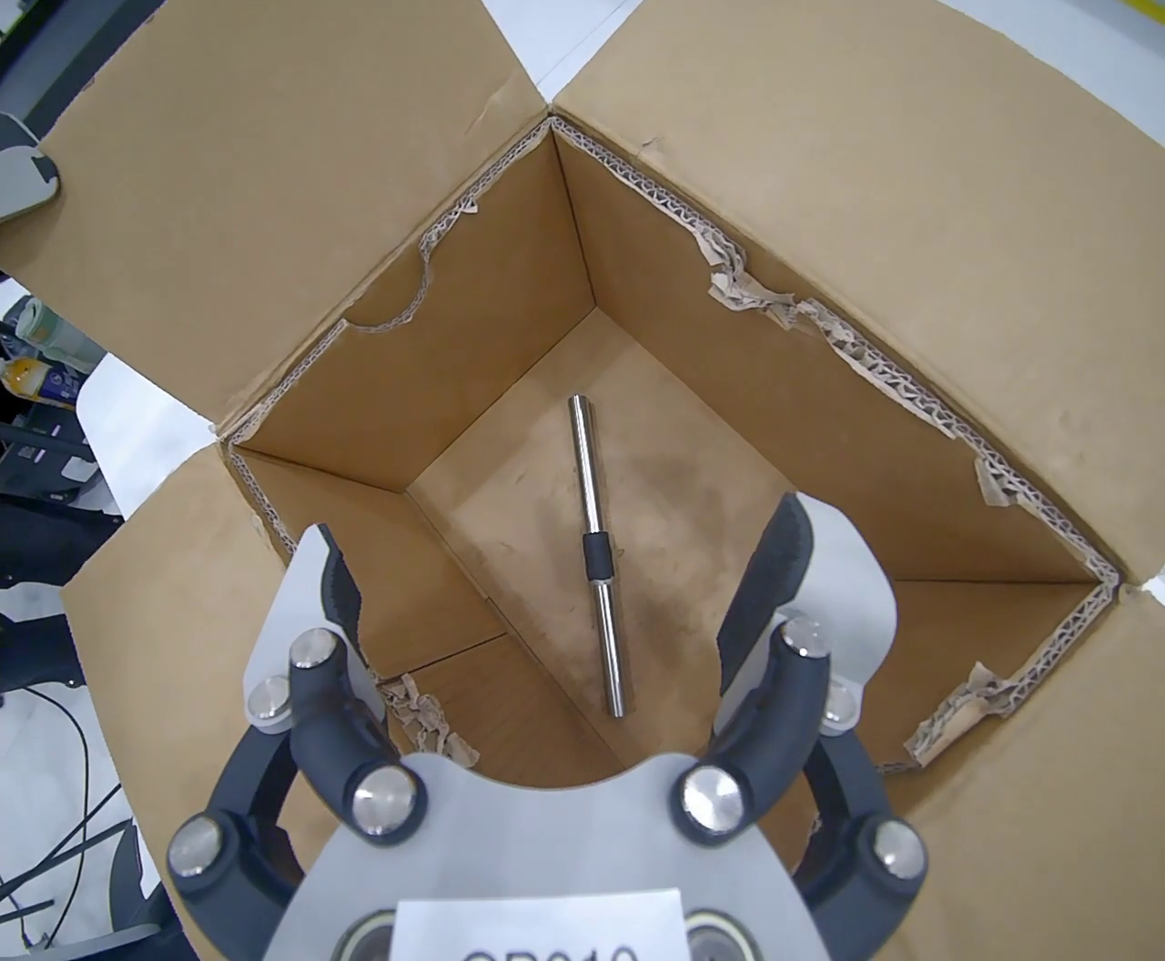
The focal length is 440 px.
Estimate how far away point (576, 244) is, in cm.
28.1
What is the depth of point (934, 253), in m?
0.154
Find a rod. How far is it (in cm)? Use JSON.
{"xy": [596, 541], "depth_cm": 30.8}
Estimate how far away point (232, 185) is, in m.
0.172
